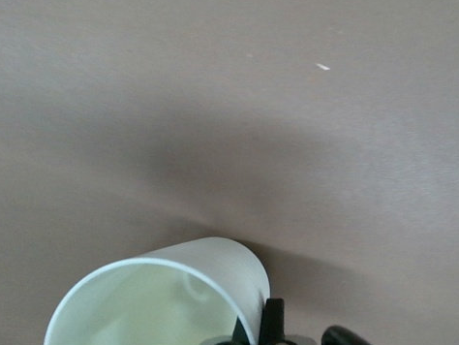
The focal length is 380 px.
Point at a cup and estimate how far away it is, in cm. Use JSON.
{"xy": [177, 297], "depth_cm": 20.0}
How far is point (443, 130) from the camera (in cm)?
19.6
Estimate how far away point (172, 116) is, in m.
0.201
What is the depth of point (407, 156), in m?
0.197
